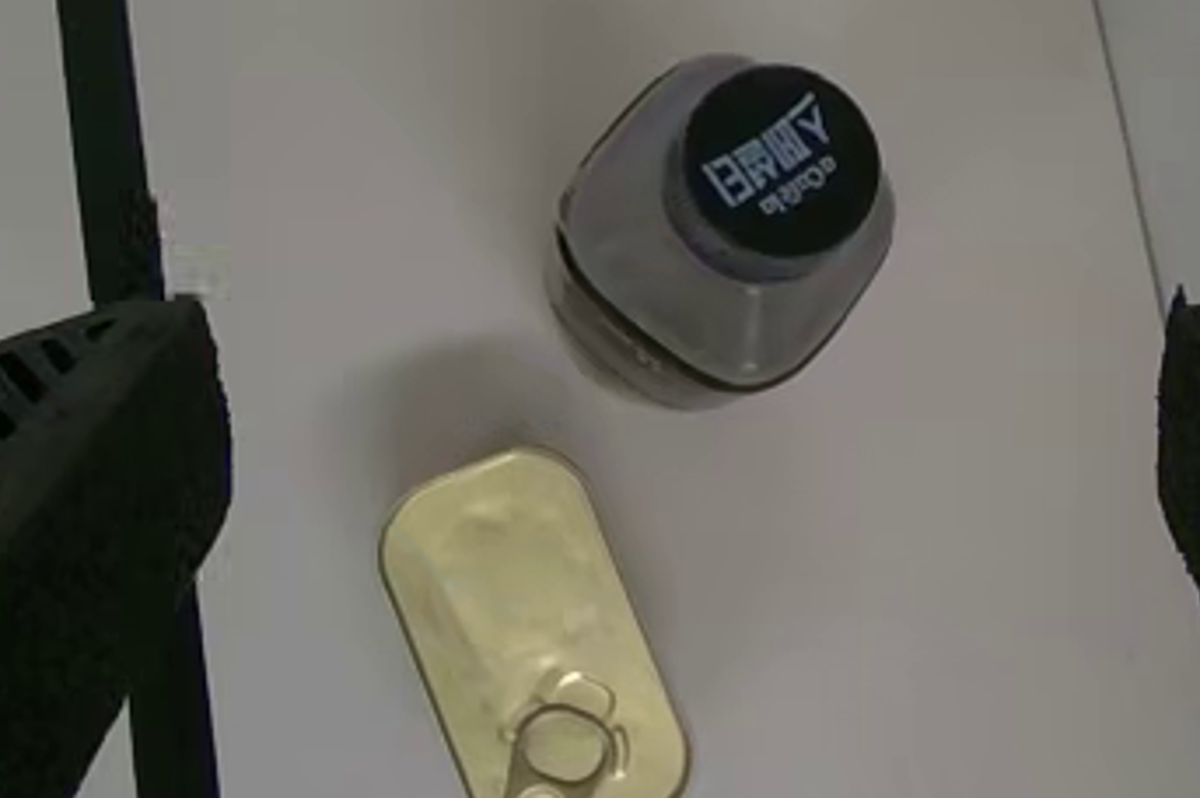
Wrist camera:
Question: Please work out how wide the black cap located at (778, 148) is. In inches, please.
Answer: 1.5 in

